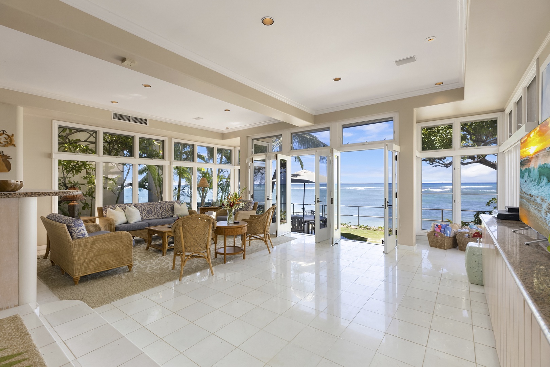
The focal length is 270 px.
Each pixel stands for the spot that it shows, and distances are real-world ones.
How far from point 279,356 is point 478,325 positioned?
1917 millimetres

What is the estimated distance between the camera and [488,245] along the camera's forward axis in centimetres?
262

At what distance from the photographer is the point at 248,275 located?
393 centimetres

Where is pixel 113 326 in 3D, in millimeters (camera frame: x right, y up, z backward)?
(-1422, -1260, -2367)

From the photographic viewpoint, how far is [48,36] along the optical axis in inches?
103

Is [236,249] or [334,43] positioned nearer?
[334,43]

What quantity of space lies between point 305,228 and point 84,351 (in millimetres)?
5733

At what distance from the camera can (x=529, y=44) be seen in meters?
2.83

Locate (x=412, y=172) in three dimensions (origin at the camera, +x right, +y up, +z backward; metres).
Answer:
(2.73, 0.23, -5.33)

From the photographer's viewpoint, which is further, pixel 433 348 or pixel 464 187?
pixel 464 187

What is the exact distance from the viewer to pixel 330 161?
6.11 meters

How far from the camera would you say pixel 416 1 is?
266 cm

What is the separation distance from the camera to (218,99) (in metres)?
4.61

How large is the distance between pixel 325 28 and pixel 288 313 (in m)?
3.18

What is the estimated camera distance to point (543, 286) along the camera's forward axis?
1106 millimetres

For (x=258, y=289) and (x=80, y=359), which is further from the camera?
(x=258, y=289)

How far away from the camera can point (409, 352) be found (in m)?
2.13

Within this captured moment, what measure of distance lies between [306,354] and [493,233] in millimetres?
1800

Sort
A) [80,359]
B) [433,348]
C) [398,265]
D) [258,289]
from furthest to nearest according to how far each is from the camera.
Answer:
[398,265], [258,289], [433,348], [80,359]

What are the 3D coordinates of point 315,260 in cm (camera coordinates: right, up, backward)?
(71, -134, -468)

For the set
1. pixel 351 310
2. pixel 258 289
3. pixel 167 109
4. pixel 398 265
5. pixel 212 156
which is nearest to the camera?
pixel 351 310

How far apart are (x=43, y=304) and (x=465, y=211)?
7.12 m

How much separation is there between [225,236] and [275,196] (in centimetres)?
256
